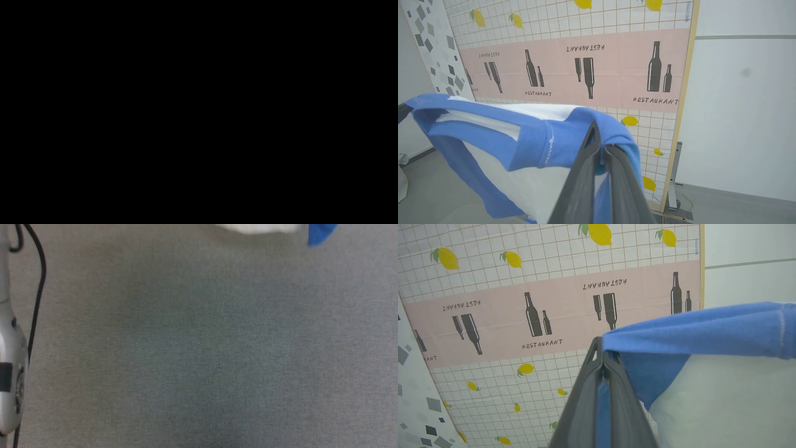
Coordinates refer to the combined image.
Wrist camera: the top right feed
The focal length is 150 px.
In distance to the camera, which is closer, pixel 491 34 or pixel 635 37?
pixel 635 37

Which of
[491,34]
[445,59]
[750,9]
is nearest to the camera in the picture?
[750,9]

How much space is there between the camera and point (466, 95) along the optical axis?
1044mm

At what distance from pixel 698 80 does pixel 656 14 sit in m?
0.371

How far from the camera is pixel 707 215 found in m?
0.802

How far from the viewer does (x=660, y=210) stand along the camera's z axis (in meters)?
0.834

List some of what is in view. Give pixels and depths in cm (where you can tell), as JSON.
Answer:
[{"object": "garment", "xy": [522, 143]}, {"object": "plain white wall", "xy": [740, 93], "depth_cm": 65.6}]

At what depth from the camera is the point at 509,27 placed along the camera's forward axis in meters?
0.728

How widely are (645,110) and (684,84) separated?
0.175 m

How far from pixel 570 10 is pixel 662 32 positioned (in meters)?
0.366

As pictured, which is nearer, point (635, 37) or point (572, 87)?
point (635, 37)

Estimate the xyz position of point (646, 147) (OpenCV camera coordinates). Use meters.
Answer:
(0.234, 0.172, 0.719)

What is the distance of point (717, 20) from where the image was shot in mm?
591

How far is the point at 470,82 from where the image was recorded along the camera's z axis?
3.263 feet

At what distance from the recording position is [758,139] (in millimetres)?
695

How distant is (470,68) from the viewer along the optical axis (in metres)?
0.941

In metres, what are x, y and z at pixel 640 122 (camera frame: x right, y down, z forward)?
(0.194, 0.048, 0.682)

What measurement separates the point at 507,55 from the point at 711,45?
3.197ft
